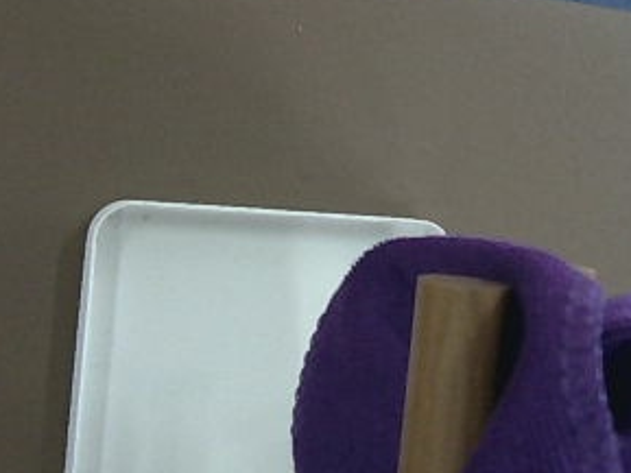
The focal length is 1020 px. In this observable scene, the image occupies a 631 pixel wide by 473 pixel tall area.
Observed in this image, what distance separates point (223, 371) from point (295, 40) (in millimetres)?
97

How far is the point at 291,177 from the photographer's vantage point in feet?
0.961

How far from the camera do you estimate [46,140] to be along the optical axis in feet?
0.870

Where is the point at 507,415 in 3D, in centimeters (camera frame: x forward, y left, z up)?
(15.5, -2.9, -2.7)

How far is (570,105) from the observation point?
12.97 inches

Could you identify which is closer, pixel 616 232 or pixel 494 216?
pixel 494 216

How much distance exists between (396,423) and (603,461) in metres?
0.042

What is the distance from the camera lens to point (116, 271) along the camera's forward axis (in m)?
0.276

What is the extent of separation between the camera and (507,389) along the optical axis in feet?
0.514

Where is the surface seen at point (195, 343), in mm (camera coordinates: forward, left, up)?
(287, 33, -30)

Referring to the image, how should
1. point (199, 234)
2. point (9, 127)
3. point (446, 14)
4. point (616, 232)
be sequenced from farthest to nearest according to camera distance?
point (616, 232)
point (446, 14)
point (199, 234)
point (9, 127)

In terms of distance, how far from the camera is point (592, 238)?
340mm

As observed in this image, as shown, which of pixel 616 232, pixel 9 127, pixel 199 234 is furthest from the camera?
pixel 616 232

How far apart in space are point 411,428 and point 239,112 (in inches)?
5.53

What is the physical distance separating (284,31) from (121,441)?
0.400 ft

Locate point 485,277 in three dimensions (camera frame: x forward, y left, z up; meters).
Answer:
(0.167, -0.028, -0.007)

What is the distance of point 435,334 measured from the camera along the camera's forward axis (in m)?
0.161

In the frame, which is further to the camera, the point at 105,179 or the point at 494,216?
the point at 494,216

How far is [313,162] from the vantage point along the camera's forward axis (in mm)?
295

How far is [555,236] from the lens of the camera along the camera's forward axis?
33.3cm

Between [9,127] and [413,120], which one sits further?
[413,120]

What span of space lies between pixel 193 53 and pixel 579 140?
0.441 ft

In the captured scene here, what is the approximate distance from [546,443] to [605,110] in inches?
8.26
